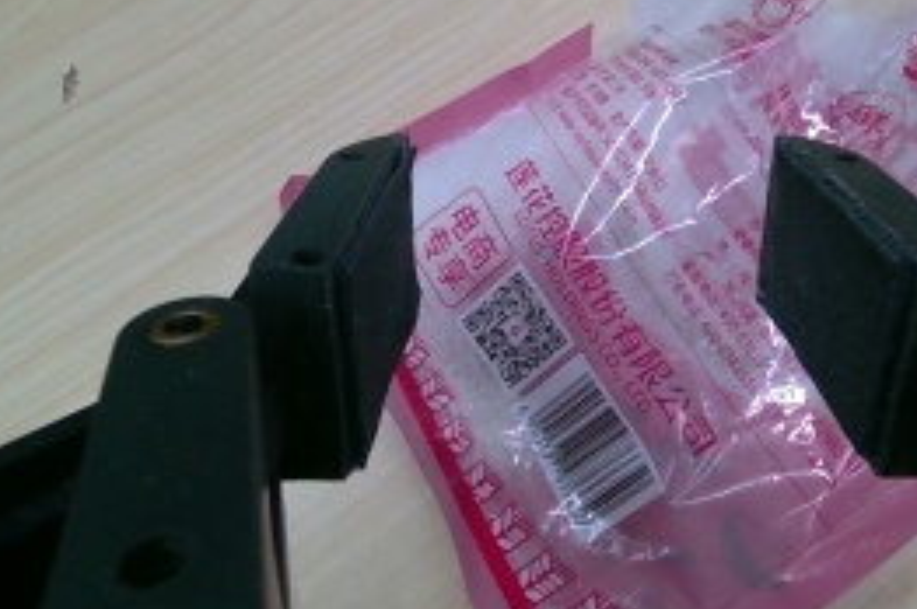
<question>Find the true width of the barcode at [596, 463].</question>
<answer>2.3 cm</answer>
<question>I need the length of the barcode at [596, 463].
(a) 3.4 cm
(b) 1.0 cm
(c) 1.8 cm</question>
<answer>a</answer>
